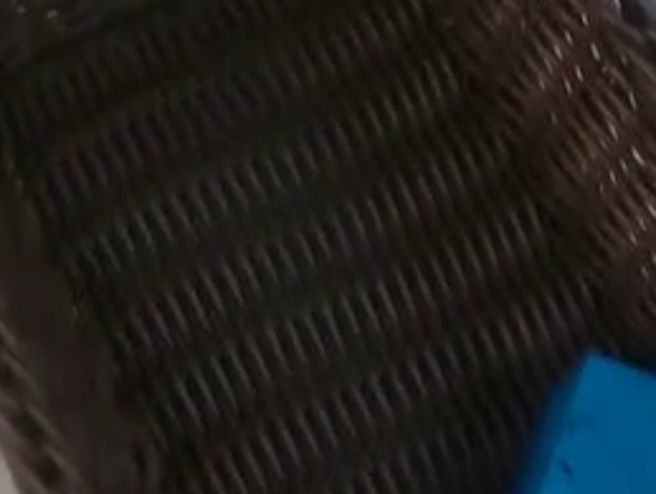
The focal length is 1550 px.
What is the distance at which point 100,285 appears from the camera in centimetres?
41.9

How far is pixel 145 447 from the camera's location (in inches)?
15.87

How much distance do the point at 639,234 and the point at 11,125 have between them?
17.4 centimetres

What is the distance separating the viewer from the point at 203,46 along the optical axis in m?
0.445

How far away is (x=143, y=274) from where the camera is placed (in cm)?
42.1

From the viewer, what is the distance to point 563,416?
35.8cm

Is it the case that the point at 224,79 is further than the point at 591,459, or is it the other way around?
the point at 224,79

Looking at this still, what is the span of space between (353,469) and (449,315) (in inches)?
1.99

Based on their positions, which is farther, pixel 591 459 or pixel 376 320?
pixel 376 320

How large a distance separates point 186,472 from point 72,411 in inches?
2.00

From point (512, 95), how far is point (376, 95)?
39 millimetres

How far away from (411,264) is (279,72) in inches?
2.68

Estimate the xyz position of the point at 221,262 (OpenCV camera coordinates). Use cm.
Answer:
(-2.9, 0.4, 42.4)

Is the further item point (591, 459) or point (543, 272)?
point (543, 272)

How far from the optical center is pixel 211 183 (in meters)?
0.432

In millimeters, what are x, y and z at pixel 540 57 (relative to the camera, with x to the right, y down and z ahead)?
(57, -51, 418)

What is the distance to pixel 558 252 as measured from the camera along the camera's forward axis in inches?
16.98

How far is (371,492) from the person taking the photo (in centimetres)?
40.5

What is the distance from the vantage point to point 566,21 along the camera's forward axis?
0.404 metres

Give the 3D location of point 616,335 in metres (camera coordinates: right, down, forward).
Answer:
(0.078, 0.024, 0.425)

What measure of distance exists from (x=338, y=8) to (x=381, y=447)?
0.424ft
